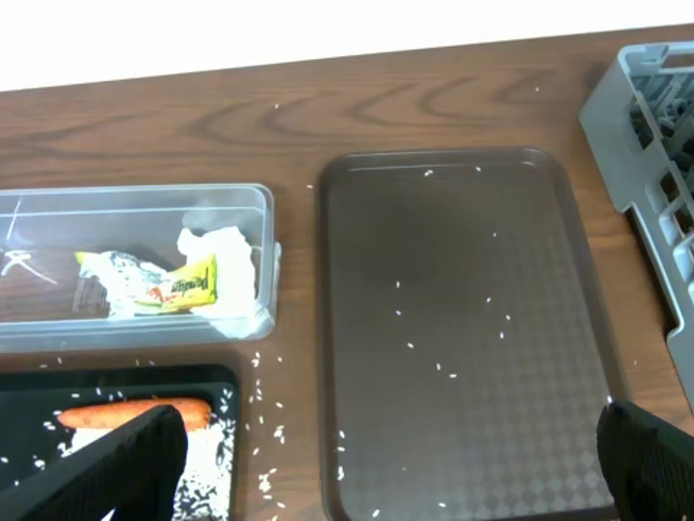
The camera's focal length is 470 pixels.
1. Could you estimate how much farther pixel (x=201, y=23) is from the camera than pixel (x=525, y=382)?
136mm
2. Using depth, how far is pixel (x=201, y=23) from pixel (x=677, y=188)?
569mm
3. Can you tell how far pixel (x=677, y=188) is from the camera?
434mm
